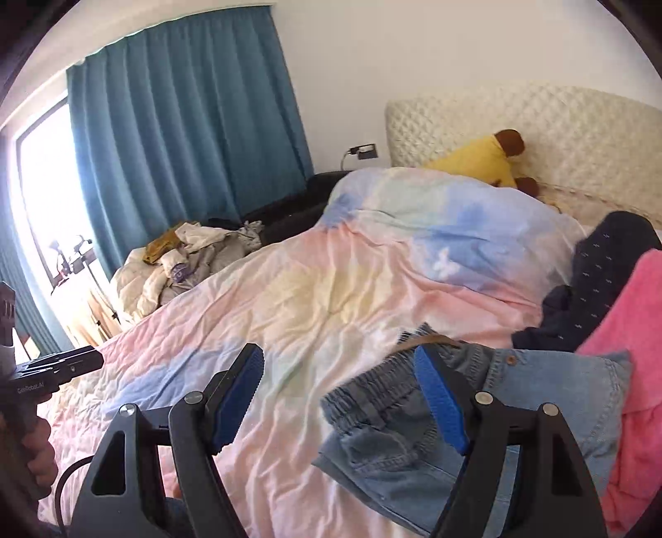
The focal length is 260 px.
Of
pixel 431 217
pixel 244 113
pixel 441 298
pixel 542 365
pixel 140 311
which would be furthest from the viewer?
pixel 244 113

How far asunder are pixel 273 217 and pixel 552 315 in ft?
5.852

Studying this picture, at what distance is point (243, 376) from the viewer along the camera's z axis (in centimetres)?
9.3

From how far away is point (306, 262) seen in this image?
72.4 centimetres

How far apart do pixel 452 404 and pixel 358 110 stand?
4.924ft

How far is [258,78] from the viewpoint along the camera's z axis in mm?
1374

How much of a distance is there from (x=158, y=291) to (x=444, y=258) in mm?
1250

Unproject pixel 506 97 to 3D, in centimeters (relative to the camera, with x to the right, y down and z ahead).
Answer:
(55.7, -59.3, 52.9)

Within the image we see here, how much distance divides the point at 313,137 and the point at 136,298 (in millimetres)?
1599

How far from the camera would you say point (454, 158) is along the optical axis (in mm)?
673

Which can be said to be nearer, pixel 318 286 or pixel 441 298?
pixel 441 298

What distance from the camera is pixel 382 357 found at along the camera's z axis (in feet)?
1.250

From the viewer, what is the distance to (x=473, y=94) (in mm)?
622

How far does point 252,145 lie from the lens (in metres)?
1.568

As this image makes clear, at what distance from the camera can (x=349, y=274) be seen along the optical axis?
2.045ft

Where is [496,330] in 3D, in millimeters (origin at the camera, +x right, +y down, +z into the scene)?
(250, 82, 335)

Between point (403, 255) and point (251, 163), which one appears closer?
point (403, 255)

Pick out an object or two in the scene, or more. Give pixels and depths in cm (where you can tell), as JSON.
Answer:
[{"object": "pink fleece", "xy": [637, 330]}, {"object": "dark garment", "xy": [600, 274]}, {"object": "jeans", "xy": [538, 392], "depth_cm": 18.3}]
